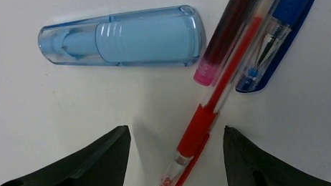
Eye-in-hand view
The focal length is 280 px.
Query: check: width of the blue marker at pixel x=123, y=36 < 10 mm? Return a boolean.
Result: false
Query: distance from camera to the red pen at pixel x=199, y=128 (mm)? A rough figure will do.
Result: about 144 mm
